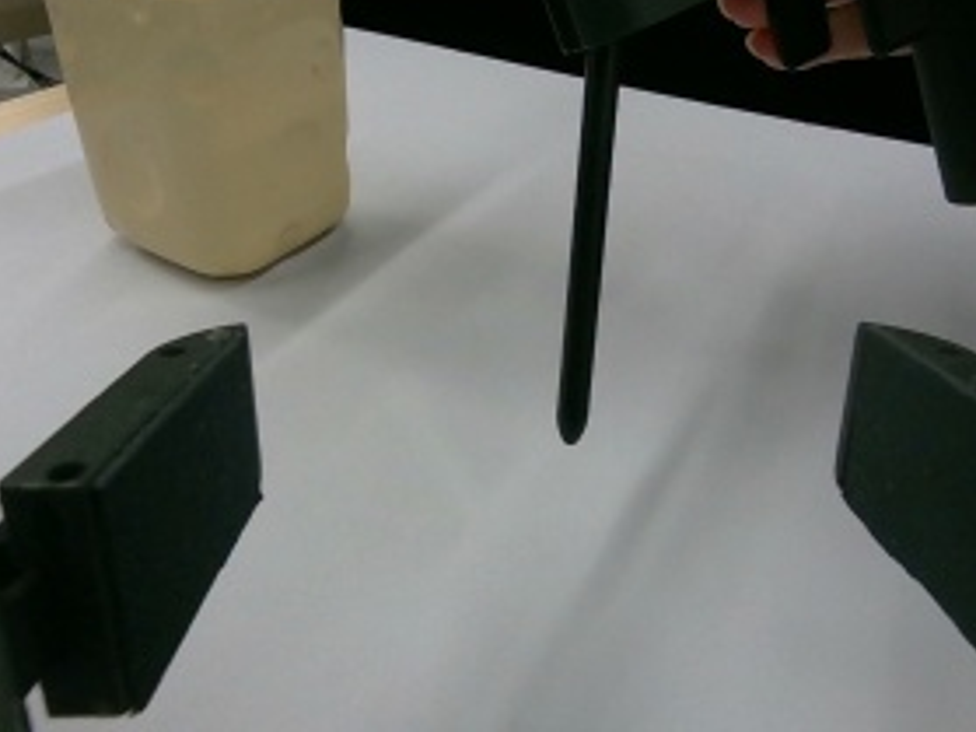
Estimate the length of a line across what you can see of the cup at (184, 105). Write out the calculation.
Real size ≈ 9.7 cm
Endpoints: (75, 112), (344, 96)
Size in pixels = √((344 - 75)² + (112 - 96)²) = 269 px
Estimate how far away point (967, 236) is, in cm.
37.2
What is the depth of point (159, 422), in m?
0.073
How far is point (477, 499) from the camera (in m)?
0.219
